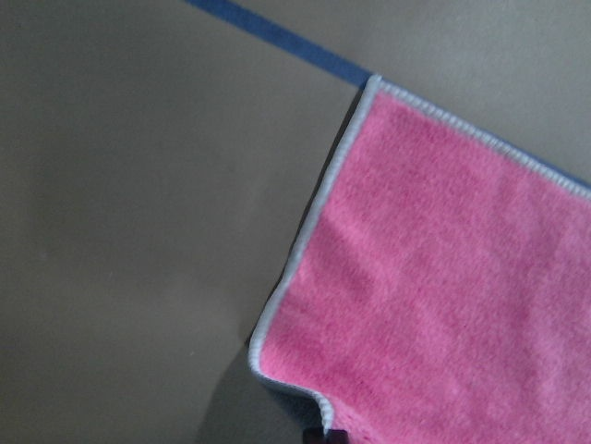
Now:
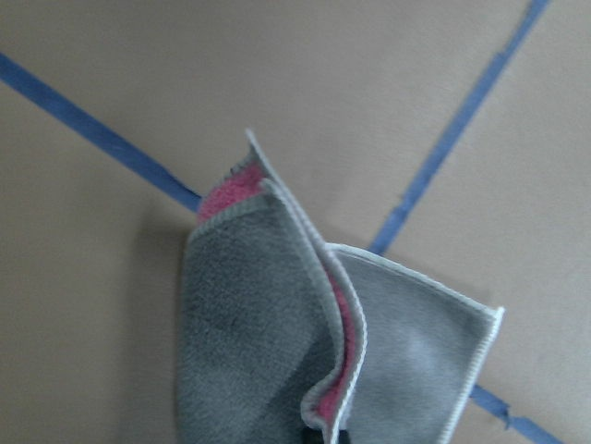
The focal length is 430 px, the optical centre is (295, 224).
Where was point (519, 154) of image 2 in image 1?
out of view
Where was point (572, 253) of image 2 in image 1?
out of view
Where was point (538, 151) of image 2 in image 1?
out of view
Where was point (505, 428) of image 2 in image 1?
out of view
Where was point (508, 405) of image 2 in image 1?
out of view
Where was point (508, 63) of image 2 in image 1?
out of view
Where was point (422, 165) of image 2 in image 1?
out of view
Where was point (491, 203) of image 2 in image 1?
out of view
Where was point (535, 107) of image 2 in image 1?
out of view
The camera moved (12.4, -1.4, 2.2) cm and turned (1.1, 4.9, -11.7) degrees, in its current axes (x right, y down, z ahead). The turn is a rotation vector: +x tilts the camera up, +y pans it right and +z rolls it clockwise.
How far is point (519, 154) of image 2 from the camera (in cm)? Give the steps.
In image 1: out of view, so can't triangulate
Estimated depth ≈ 25.5 cm
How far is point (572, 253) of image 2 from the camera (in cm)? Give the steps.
In image 1: out of view, so can't triangulate
Estimated depth ≈ 26.7 cm
